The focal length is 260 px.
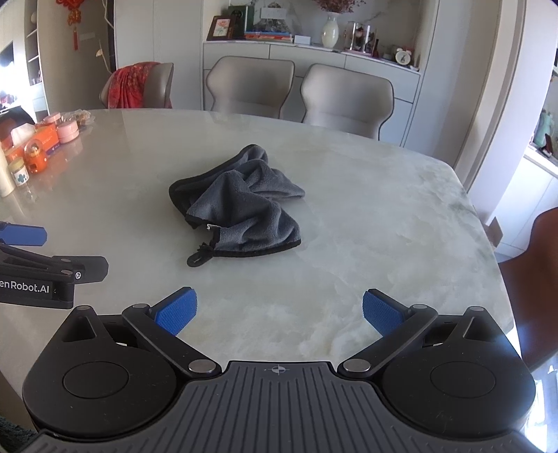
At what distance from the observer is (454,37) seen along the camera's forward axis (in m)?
0.841

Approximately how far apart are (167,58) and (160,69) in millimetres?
438

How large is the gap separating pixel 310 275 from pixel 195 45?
155.3 centimetres

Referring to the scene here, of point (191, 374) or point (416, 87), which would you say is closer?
point (191, 374)

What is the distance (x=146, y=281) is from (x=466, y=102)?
162.7cm

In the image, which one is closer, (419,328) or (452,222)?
(419,328)

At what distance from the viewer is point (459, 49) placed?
34.44 inches

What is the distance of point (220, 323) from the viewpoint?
11.08 inches

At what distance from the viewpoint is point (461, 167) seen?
4.109ft

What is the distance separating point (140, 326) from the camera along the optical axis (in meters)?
0.071

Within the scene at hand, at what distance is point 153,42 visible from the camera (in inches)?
47.88

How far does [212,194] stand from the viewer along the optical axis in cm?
34.8

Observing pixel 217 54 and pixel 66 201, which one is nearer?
pixel 66 201

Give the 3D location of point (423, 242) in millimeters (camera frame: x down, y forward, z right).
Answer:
(22, 410, 251)

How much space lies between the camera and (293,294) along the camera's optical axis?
0.319m

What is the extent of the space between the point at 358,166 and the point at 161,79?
3.400 ft

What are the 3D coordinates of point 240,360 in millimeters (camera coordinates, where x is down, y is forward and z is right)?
(139, 252, -43)

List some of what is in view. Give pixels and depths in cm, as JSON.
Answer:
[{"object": "towel", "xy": [241, 209], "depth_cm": 34.8}]
